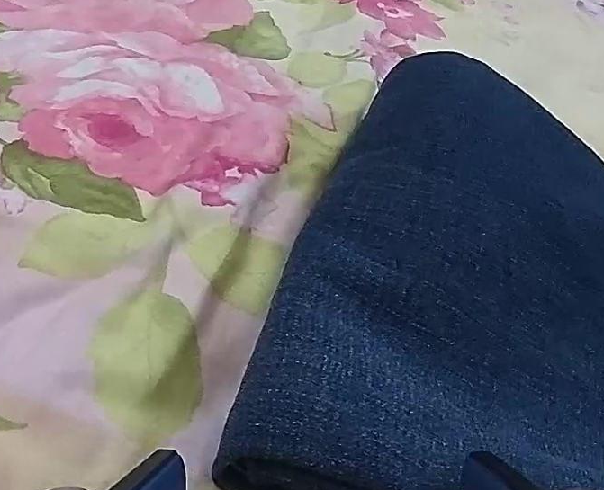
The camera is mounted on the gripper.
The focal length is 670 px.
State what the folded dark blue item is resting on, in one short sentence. The folded dark blue item is resting on a floral-print fabric.
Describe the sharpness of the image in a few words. Slightly soft and grainy.
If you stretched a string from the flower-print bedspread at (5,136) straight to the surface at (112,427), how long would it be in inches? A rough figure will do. 5 inches
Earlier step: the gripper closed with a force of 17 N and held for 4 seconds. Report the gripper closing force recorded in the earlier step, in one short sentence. The gripper closed with a force of 17 N.
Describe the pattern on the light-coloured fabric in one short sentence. It has large pink flowers with green leaves.
